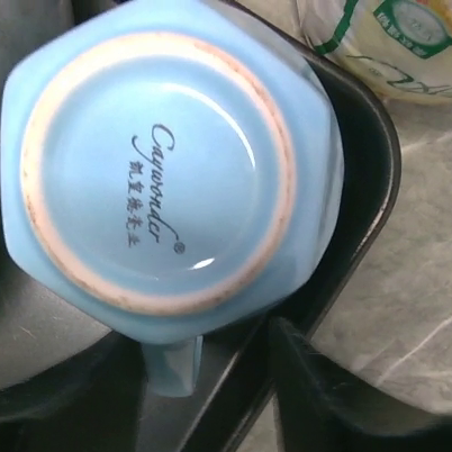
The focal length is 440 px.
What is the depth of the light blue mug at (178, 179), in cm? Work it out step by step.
Real size ~ 6.0 cm
Edges: (45, 46), (292, 293)
Apparent size = sqrt((292 - 45)**2 + (293 - 46)**2) = 349 px
Depth = focal length * real size / apparent size = 440 * 6.0 / 349 = 7.6 cm
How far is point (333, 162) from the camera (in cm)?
8.1
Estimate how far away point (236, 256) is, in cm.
7.7
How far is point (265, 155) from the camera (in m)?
0.074
